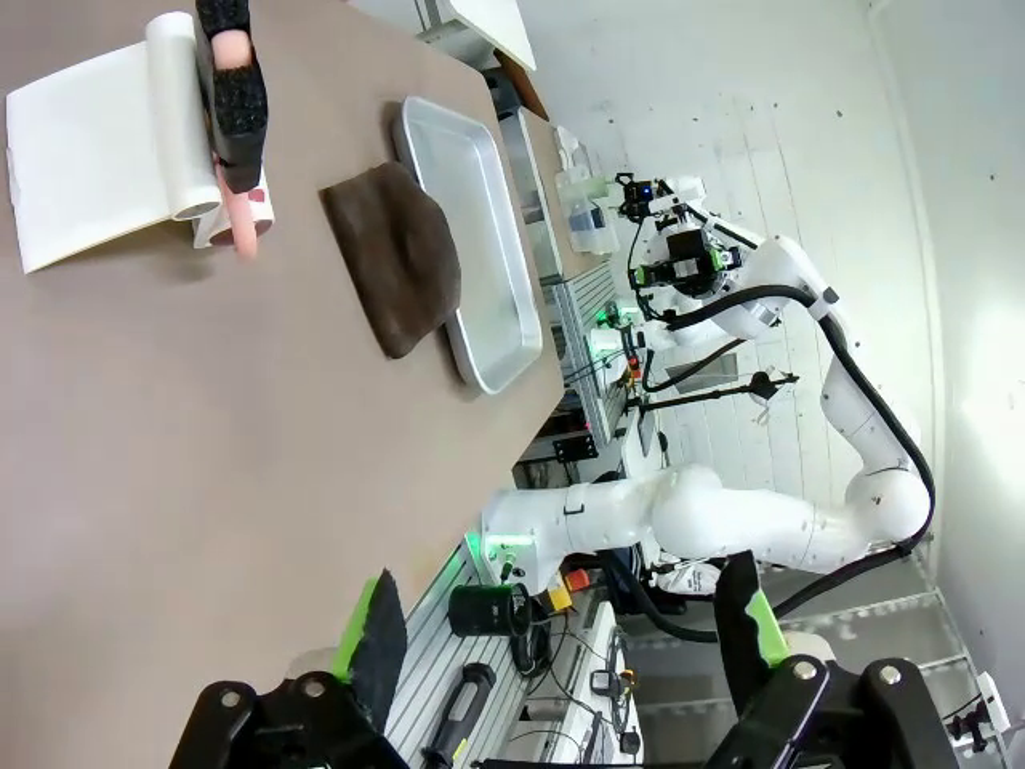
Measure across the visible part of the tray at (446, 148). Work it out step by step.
True size ≈ 36.3 cm
Edges: (435, 104), (511, 380)
Size in the image = √((511 - 435)² + (380 - 104)²) = 286 px
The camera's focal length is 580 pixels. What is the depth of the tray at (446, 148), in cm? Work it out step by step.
Distance from the camera = focal length · true size / size in the image = 580 · 36.3 / 286 = 73.6 cm
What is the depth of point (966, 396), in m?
2.70
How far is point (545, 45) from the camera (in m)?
3.21
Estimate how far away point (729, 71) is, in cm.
295.1
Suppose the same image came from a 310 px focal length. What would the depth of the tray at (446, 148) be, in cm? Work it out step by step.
Distance from the camera = focal length · true size / size in the image = 310 · 36.3 / 286 = 39.3 cm
